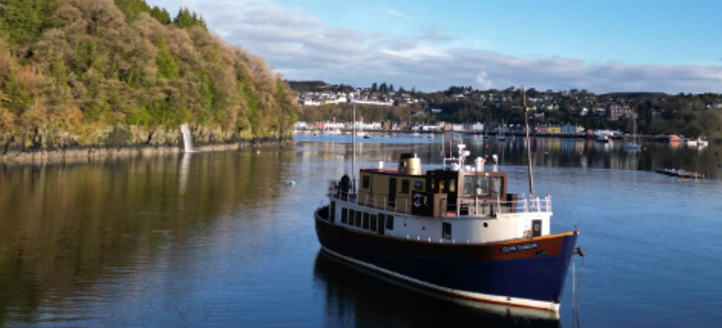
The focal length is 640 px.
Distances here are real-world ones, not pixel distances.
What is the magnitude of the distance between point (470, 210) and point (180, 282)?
1434 centimetres

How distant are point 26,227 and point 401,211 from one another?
27240mm

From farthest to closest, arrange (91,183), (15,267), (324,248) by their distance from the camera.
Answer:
(91,183)
(324,248)
(15,267)

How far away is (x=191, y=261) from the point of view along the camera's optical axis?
35974 mm

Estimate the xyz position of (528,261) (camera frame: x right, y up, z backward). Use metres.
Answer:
(7.05, -4.08, -26.58)

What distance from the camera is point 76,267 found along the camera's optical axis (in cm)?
3336

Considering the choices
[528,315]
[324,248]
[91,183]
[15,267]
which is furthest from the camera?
[91,183]

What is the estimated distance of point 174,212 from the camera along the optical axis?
53488mm

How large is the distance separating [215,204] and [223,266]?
82.5 feet

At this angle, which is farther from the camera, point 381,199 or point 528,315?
point 381,199

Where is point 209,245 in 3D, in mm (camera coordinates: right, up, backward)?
(-9472, -5110, -40509)

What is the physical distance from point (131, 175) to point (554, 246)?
65739mm

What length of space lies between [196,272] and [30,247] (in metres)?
11.5

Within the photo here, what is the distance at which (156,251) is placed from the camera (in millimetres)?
38168

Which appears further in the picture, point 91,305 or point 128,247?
point 128,247

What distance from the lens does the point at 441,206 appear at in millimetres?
29676

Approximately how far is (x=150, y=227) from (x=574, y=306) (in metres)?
30.3

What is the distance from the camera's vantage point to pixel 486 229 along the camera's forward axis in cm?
2844

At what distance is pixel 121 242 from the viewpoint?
40404 millimetres

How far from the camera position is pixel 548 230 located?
29.4 m

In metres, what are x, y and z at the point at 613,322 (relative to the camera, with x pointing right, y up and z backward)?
(10.62, -6.69, -26.56)

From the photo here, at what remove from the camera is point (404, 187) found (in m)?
32.3

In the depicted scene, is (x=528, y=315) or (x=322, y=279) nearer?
(x=528, y=315)
